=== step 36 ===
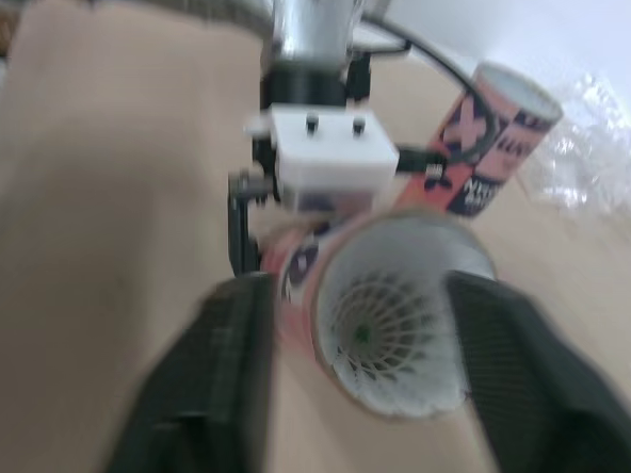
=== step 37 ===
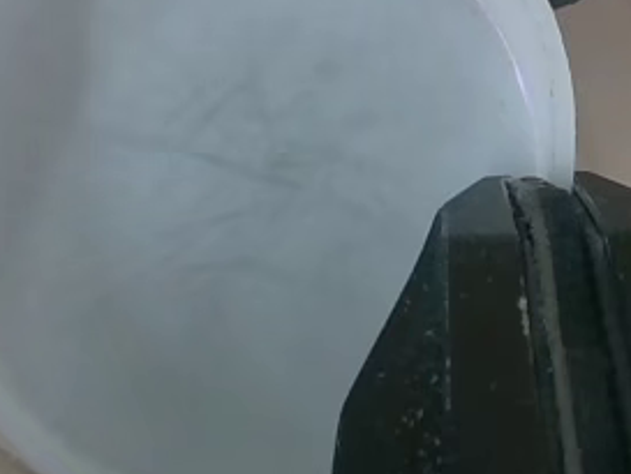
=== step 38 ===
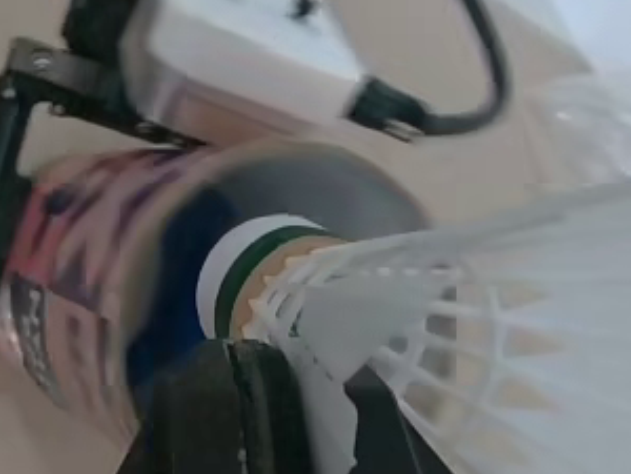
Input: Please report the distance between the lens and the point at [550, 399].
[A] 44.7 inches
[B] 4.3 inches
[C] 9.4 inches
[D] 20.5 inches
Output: [B]
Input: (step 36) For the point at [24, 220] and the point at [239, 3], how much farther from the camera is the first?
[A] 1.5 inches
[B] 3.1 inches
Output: [A]
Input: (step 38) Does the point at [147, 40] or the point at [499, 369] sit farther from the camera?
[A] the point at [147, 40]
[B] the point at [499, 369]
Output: [A]
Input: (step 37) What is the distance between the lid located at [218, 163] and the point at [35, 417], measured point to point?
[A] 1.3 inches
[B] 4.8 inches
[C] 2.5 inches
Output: [A]
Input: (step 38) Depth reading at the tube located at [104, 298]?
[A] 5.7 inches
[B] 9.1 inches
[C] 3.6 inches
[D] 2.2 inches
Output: [A]
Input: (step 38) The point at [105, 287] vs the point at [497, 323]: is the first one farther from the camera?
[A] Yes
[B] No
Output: [A]
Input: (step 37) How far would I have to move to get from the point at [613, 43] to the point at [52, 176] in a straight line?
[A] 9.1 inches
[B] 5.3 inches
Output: [A]
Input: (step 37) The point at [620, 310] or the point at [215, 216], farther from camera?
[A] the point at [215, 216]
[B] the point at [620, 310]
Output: [A]
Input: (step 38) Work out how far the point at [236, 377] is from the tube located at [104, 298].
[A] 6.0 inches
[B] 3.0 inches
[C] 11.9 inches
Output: [B]
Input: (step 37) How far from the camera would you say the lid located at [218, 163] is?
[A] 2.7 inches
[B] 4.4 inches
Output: [B]
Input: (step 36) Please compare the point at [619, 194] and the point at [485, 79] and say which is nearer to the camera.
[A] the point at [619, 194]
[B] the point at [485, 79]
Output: [B]
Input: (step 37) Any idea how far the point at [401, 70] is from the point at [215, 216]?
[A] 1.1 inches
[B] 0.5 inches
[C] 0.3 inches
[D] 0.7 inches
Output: [A]
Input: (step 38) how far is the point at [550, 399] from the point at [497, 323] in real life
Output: 0.5 inches
